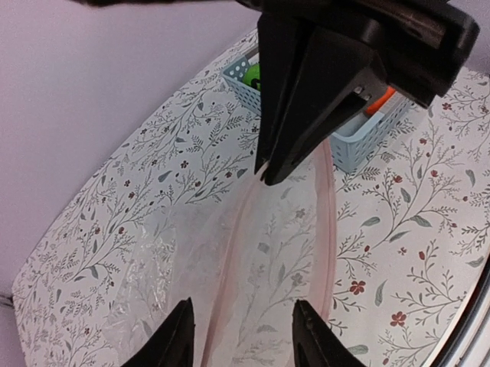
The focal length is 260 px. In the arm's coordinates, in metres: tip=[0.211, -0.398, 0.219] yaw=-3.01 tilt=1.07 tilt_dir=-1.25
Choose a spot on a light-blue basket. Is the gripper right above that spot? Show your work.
Light-blue basket: at (356, 138)
Going straight down, the gripper lands at: (305, 324)
Gap right in the image ~ 0.089 m
Gap up in the image ~ 0.182 m
Image right, in the arm's axes = (cos(yaw), sin(yaw)) = (cos(-3.01), sin(-3.01)) = (-0.991, -0.131)
Image up, in the arm's axes = (-sin(yaw), cos(yaw)) = (0.131, -0.991)
Move = gap right * image right + gap up * image up = 0.089 * (-0.991, -0.131) + 0.182 * (0.131, -0.991) = (-0.064, -0.192) m
Target = tip + move = (0.211, -0.398) + (-0.064, -0.192) = (0.147, -0.590) m
Distance to move = sqrt((-0.064)**2 + (-0.192)**2) = 0.202 m
Lined up (within 0.02 m)? 0.202 >= 0.02, so no
